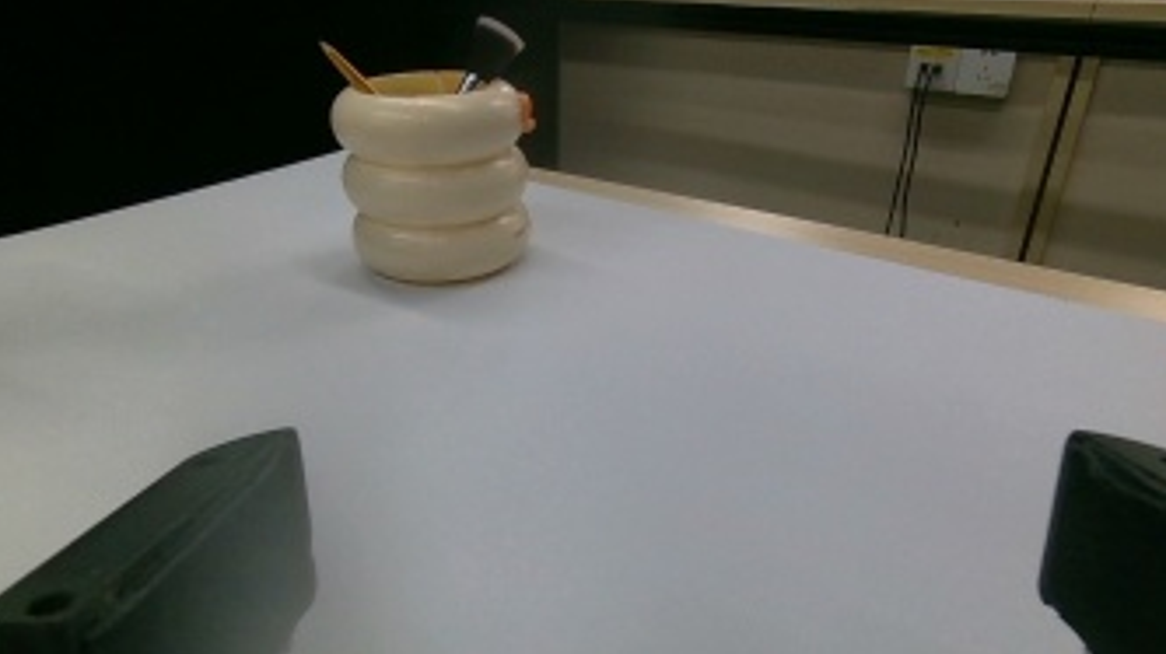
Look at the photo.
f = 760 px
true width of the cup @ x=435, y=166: 9.8 centimetres.
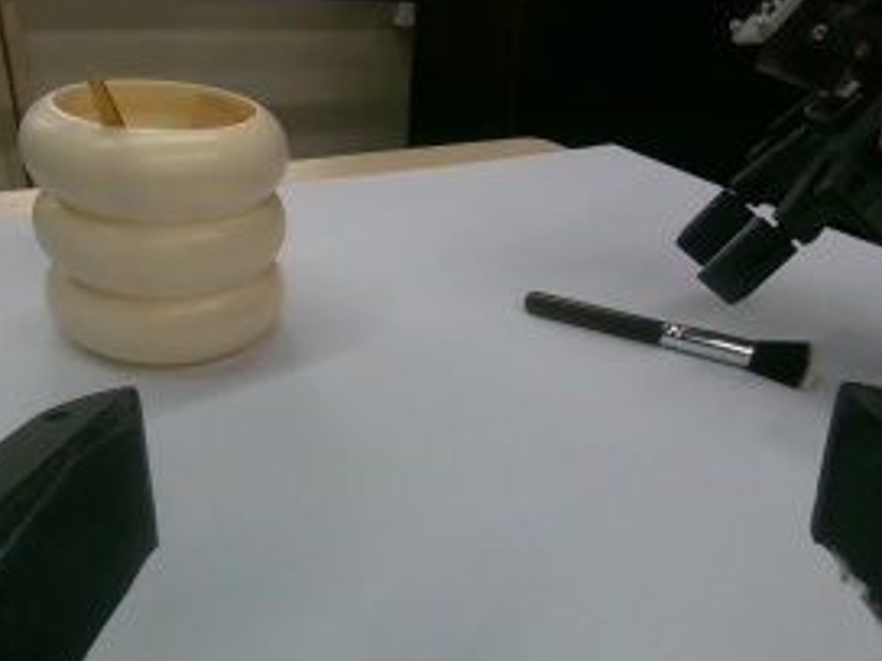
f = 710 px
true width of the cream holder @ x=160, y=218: 9.6 centimetres.
